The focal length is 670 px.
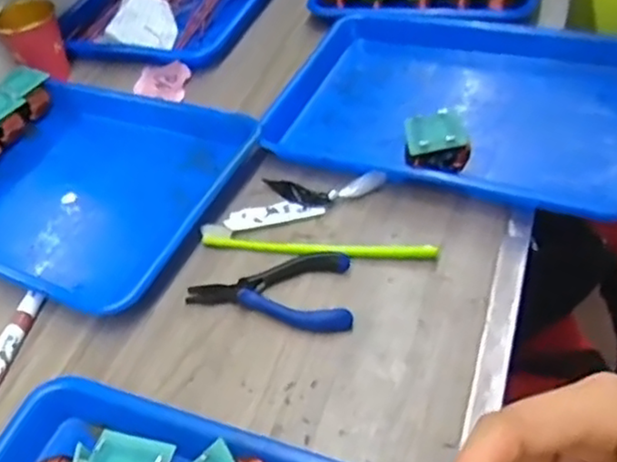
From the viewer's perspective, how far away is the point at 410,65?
0.75 meters

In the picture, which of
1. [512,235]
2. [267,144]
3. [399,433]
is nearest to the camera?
[399,433]

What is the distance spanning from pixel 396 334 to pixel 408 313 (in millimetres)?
22

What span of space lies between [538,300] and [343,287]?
0.36 meters

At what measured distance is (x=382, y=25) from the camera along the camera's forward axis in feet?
2.58

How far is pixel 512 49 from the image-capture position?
72.6cm

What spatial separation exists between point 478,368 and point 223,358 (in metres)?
0.17

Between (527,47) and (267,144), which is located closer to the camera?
(267,144)

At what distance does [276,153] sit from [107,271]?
189 millimetres

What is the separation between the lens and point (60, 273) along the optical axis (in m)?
0.56

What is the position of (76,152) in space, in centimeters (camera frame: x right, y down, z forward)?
(-24.3, -8.2, 68.7)

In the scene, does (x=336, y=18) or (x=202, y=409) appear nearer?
(x=202, y=409)

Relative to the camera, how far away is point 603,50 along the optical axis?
0.70 metres

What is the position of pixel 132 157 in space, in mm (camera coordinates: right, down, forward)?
(-178, -74, 666)

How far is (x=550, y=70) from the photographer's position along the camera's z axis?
700 mm

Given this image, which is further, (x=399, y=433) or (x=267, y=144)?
(x=267, y=144)

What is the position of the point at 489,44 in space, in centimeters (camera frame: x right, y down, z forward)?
(18.9, -19.8, 73.7)

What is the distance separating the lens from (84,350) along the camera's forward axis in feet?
1.66

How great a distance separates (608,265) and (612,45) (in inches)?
9.56

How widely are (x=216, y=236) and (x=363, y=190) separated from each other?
13.5 cm

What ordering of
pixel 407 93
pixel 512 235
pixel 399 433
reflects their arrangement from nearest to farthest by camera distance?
pixel 399 433, pixel 512 235, pixel 407 93

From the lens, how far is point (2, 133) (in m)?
0.69

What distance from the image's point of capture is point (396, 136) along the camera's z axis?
25.68 inches
